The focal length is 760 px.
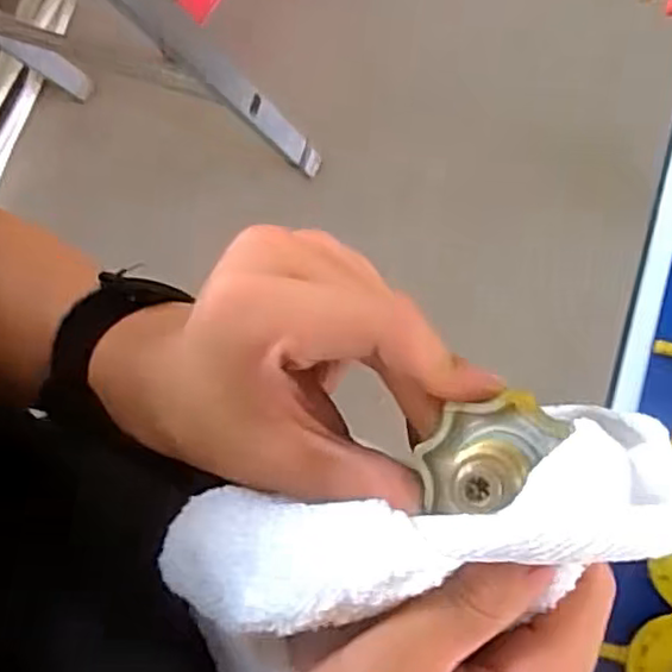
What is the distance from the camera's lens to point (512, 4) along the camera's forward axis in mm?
2235

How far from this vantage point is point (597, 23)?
2039 millimetres

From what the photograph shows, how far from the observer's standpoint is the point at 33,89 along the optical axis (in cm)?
166.2

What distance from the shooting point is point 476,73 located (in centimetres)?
227.4

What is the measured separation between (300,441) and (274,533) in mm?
28

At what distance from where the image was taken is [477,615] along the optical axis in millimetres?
191

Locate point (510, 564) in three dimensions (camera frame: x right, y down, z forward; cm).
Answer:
(4.6, 6.0, 19.2)

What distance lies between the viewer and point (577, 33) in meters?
2.096

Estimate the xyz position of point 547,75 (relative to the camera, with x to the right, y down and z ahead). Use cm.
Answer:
(61.8, -74.3, 213.8)

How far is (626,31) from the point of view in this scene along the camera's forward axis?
6.410ft

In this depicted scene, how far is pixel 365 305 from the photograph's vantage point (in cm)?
21.1

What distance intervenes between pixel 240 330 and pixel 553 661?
123mm

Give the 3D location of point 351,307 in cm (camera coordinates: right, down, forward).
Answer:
(0.6, -0.8, 21.1)

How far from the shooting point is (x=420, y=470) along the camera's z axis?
0.222 metres
